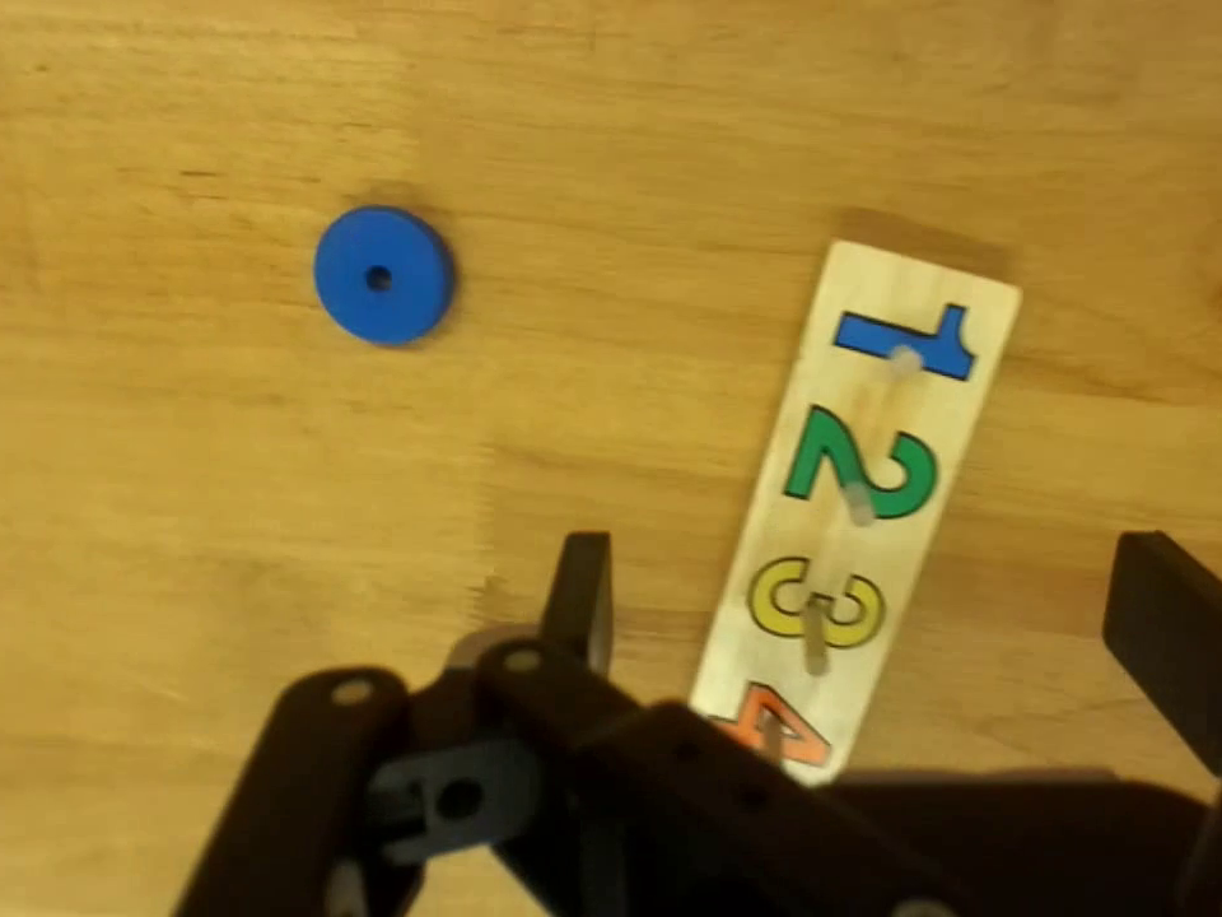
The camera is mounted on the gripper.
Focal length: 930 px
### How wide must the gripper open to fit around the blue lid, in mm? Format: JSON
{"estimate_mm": 39}

